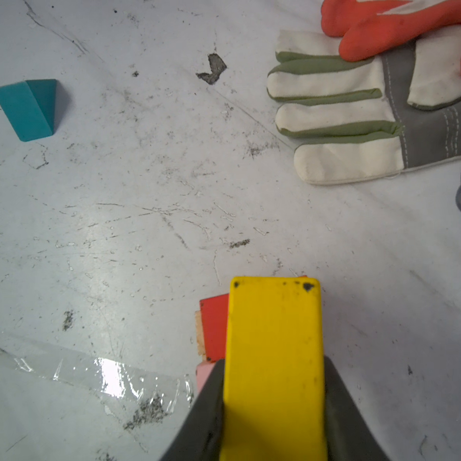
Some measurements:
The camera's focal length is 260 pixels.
(1) Picture the gripper moving 400 mm forward the way it points: would its fingertips end up past the teal block at pixel 27,98? Return a boolean.
Solution: true
(2) Compared with the yellow block at pixel 275,383, which side is the teal block at pixel 27,98 on in the image, left or right?
Solution: left
(3) If the robot picked up the yellow block at pixel 275,383 and carried it to the teal block at pixel 27,98, would that object end up farther from the camera or closer to it than where it started?
Solution: farther
(4) Vertically in the frame, which direction is the yellow block at pixel 275,383 from the teal block at pixel 27,98: down or up?
Solution: down
